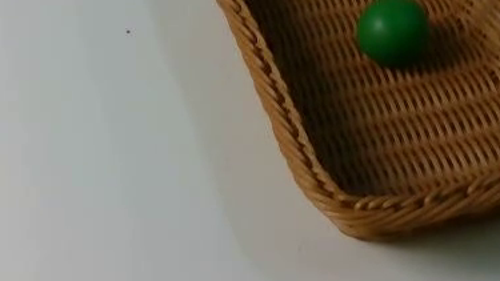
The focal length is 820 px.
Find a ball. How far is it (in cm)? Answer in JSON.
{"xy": [392, 29], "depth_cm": 50.2}
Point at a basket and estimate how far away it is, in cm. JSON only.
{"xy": [250, 21], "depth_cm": 48.4}
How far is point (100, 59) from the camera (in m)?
0.551
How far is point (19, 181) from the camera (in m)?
0.487
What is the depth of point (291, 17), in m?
0.560
